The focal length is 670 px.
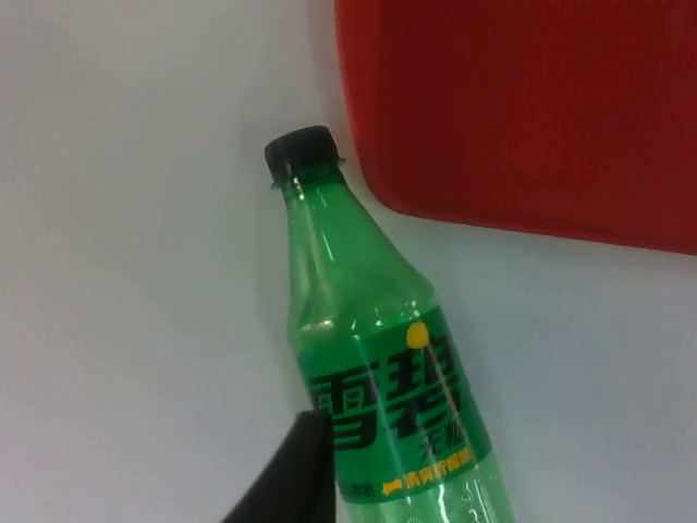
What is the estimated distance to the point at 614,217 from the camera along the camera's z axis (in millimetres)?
324

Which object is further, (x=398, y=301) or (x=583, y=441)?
(x=583, y=441)

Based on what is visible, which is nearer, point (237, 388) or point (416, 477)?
point (416, 477)

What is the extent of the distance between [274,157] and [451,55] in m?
0.109

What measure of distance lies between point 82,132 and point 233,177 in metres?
0.062

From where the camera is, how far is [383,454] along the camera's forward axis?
9.31 inches

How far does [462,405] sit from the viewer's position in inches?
9.68

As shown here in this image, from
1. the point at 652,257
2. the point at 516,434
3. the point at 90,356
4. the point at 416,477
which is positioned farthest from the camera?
the point at 652,257

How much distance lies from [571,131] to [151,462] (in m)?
0.242

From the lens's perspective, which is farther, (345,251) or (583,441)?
(583,441)

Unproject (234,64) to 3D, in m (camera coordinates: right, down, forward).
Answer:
(-0.051, -0.091, 0.291)

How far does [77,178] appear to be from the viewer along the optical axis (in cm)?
27.1

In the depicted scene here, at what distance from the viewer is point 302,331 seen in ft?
0.823

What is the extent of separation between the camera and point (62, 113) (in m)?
0.272

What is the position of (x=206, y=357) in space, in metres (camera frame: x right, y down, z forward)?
(-0.061, 0.035, 0.277)

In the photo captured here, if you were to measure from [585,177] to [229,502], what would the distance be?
22.1 cm

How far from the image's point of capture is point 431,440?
237mm

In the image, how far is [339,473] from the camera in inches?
9.70

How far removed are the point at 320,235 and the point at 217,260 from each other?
0.176 ft

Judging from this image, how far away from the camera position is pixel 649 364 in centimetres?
33.2

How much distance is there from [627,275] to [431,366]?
14.6 cm

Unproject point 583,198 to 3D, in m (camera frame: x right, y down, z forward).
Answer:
(0.110, -0.036, 0.322)

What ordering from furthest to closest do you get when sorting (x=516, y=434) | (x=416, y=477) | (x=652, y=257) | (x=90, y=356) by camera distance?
(x=652, y=257) > (x=516, y=434) > (x=90, y=356) > (x=416, y=477)
